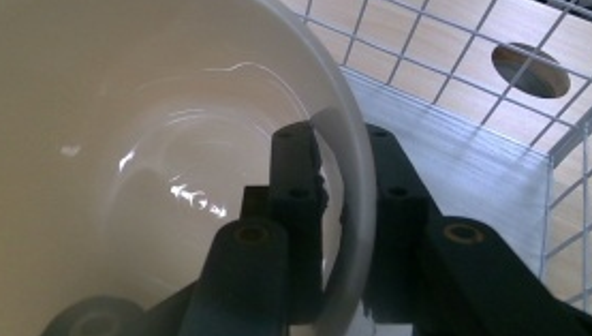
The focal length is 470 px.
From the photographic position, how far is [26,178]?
14.6 cm

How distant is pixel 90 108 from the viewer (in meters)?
0.16

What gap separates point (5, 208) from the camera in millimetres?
137

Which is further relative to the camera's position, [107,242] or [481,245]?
[107,242]

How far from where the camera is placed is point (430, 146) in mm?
219

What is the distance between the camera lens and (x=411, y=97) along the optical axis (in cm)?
23.6

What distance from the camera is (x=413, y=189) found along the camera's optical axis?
8.1 cm

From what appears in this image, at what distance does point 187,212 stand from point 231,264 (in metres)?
0.10

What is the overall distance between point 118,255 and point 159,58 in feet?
0.23

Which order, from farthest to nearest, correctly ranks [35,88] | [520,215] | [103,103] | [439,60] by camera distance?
[439,60]
[520,215]
[103,103]
[35,88]

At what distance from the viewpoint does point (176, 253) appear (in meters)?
0.16

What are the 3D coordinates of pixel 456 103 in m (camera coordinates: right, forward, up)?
(0.087, 0.252, 0.035)

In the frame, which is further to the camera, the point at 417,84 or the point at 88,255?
the point at 417,84

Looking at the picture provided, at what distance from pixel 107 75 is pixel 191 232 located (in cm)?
6.0

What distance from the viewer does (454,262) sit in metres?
0.07

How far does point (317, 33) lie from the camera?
0.27 metres

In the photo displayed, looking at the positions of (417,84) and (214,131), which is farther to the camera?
(417,84)

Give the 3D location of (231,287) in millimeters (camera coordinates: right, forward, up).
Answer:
(-8, 62, -16)

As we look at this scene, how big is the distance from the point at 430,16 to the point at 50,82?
0.513 ft

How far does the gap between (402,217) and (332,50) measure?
19.9 centimetres

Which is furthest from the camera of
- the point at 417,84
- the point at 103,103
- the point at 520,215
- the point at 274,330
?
the point at 417,84

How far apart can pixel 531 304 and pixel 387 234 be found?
2.6 centimetres

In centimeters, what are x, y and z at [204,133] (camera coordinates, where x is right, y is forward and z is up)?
(-3.3, 16.8, 1.3)
